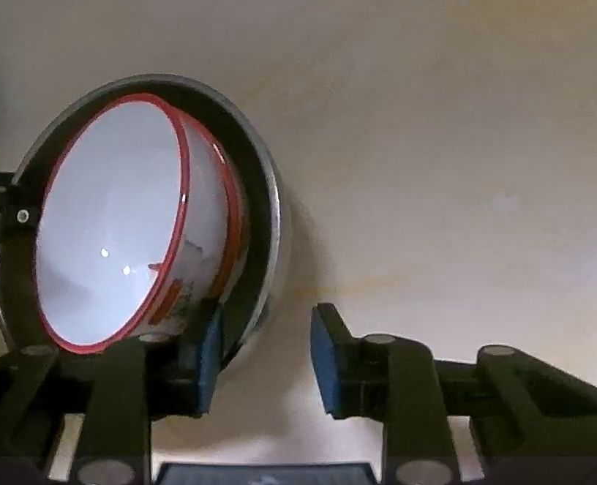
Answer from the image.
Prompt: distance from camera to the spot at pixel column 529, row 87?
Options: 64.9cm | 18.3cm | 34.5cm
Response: 18.3cm

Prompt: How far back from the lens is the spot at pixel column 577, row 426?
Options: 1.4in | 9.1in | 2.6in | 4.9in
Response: 2.6in

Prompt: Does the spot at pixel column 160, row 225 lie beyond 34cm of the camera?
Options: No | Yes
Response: No

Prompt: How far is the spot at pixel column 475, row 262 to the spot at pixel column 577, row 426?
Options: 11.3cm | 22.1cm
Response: 11.3cm

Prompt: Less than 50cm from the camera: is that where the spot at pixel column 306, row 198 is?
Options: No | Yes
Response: Yes

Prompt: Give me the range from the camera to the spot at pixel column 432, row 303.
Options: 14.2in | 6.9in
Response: 6.9in

